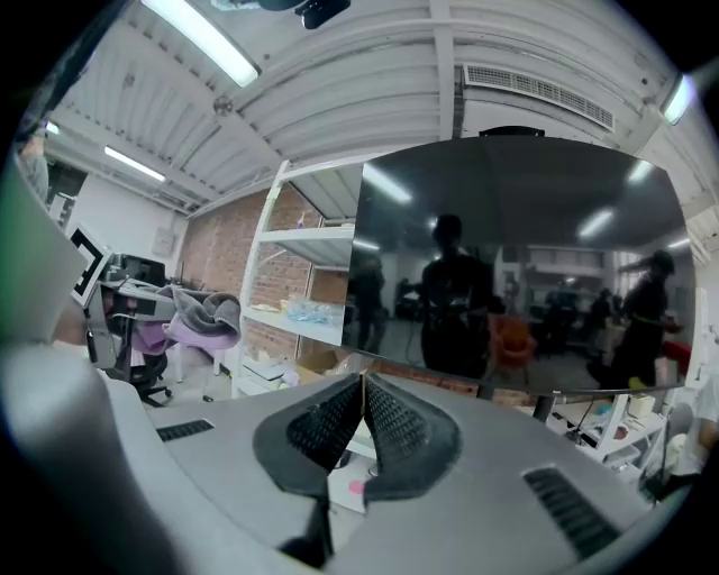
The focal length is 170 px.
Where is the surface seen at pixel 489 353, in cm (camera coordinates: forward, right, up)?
(32.5, 28.8, -14.6)

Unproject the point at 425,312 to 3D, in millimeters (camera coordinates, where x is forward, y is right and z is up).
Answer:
(416, 156, -59)

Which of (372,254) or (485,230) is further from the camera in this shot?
(372,254)

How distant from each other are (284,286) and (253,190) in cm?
166.7

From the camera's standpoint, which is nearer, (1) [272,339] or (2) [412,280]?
(2) [412,280]

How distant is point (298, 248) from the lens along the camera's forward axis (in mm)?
941

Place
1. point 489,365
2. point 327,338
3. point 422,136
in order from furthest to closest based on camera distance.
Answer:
point 422,136, point 327,338, point 489,365

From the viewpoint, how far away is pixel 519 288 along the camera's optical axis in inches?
11.88

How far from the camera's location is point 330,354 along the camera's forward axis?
96.9cm

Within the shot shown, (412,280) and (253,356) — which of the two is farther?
(253,356)

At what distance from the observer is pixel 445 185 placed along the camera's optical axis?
0.405 m

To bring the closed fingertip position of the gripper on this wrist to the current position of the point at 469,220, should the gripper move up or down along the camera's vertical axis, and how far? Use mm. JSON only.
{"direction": "up", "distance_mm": 227}

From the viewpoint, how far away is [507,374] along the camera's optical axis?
11.62 inches

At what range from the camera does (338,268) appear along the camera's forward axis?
51.62 inches

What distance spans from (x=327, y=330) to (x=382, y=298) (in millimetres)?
273

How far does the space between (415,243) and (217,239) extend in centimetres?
292.7

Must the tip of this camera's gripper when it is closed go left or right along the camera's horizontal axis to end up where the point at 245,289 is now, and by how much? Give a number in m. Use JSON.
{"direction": "left", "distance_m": 0.628}

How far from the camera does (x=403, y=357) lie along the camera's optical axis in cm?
43.5

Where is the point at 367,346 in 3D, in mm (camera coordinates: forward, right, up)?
(496, 12, -171)

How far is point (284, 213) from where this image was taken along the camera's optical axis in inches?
64.75

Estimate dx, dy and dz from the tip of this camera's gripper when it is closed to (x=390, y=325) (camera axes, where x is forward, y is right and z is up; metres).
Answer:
(0.358, 0.081, -0.046)

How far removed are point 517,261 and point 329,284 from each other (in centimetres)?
121.3

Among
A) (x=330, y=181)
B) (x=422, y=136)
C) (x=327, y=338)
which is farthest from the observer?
(x=422, y=136)

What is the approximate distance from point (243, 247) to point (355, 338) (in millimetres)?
2048

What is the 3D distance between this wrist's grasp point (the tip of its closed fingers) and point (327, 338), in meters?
0.540

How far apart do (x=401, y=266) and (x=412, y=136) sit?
173.3 centimetres

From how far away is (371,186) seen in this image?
53.8 cm
